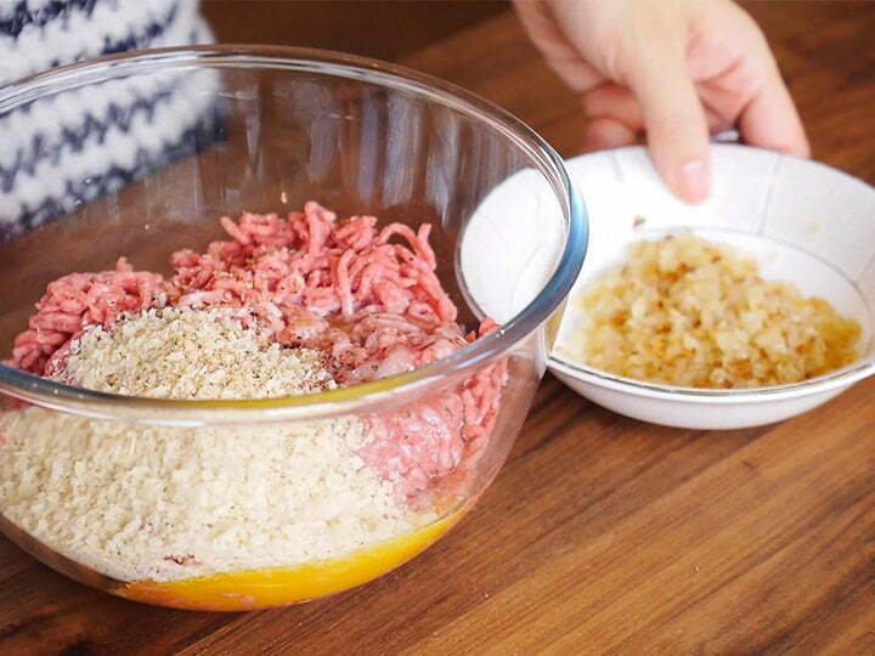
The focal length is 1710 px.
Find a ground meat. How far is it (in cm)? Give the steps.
Pixel: (310, 311)
Edges: (55, 282), (503, 369)
Size in the image = √((503 − 55)² + (369 − 282)²) = 456 px
Actual size ≈ 15.5 cm
Depth = focal length × actual size / size in the image = 1710 × 15.5 / 456 = 58.1 cm
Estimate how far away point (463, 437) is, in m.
0.532
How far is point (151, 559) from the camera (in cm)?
49.7
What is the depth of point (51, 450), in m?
0.500
